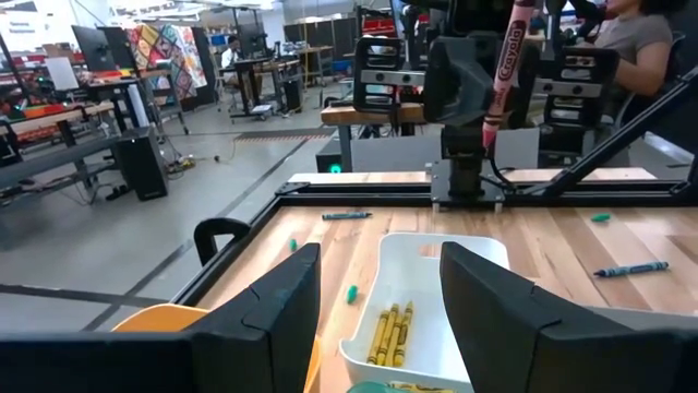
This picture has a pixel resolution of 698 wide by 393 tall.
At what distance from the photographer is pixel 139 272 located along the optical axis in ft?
7.068

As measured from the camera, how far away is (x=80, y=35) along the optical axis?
3.450 m

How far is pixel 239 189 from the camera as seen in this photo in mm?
3259

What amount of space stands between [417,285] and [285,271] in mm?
376

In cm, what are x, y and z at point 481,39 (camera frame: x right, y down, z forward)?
(9.7, -11.8, 26.0)

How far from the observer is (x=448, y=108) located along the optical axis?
9.81 inches

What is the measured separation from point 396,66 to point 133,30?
18.421 feet

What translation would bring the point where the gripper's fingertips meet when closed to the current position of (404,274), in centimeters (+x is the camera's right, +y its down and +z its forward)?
(5.5, 7.3, 32.5)

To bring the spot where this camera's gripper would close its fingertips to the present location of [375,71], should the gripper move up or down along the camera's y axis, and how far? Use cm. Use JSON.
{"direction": "up", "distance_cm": 11.6}

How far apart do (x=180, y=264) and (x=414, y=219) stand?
1.986 meters

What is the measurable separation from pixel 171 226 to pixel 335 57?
12.421 ft

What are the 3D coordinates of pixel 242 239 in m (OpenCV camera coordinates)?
(-0.182, 0.067, 0.591)

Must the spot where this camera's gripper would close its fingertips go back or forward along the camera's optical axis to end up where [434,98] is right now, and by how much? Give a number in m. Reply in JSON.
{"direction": "forward", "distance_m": 0.145}

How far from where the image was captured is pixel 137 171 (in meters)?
3.242

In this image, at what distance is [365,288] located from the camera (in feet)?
1.532

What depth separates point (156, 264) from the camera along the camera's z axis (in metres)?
2.214

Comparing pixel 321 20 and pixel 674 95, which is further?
pixel 321 20

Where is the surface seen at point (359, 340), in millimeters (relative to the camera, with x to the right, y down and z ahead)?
(7, 130, 327)

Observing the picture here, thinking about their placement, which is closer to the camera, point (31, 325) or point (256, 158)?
point (31, 325)

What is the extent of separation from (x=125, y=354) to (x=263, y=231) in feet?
2.037

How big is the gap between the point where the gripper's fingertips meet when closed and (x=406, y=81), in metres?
0.194

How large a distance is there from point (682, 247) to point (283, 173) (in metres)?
3.275

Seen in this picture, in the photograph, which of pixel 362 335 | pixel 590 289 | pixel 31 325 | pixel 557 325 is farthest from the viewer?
pixel 31 325

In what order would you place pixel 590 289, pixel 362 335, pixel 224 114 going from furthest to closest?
1. pixel 224 114
2. pixel 590 289
3. pixel 362 335

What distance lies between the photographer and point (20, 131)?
8.582ft

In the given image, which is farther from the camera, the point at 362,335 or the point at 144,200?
the point at 144,200

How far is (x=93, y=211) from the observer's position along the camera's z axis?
3135mm
